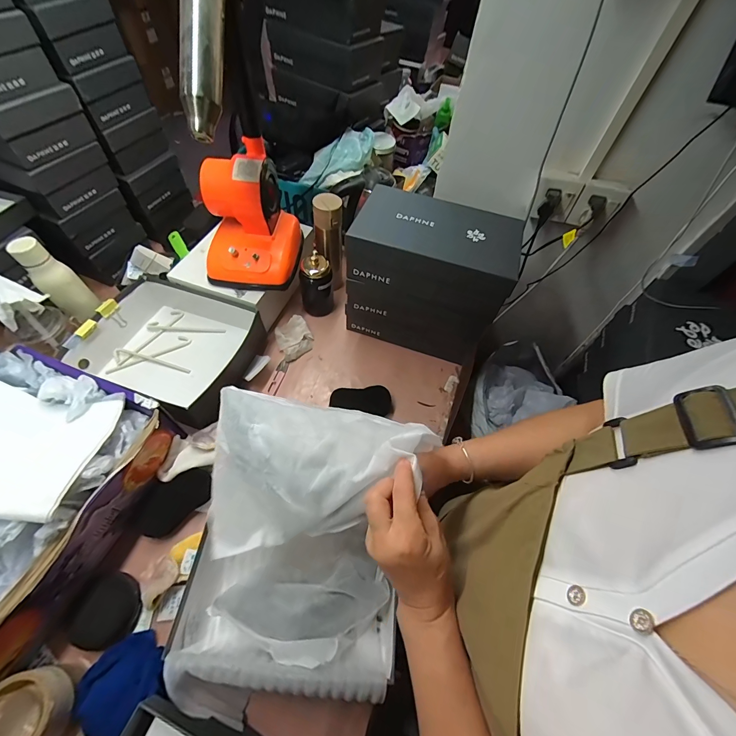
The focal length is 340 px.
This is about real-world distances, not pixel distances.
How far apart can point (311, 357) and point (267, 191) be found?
1.199ft

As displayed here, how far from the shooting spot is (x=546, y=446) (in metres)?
0.386

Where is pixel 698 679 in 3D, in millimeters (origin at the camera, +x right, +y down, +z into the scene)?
(150, 142, 153)

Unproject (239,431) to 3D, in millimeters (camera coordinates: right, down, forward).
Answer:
(-161, 79, 422)

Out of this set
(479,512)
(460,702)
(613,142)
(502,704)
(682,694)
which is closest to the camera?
(682,694)

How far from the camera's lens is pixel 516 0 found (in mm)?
512

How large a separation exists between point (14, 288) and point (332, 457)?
0.689m

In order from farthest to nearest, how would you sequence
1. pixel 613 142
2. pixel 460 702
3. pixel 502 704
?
pixel 613 142
pixel 460 702
pixel 502 704

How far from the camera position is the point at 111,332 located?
0.738m

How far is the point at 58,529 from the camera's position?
0.443m

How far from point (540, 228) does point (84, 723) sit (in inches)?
44.63

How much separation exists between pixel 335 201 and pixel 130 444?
599 mm

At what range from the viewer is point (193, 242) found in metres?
0.937

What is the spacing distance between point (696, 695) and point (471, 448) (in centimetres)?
26.8

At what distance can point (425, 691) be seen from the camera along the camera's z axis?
0.897ft

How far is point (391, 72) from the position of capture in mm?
1051

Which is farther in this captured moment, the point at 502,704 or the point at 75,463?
the point at 75,463

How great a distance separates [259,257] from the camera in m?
0.718

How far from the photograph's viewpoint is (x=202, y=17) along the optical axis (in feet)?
1.411

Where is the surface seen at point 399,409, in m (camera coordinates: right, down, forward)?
(0.069, 0.091, 0.726)

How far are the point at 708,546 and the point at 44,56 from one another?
1.067 m

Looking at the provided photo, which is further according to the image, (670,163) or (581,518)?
(670,163)
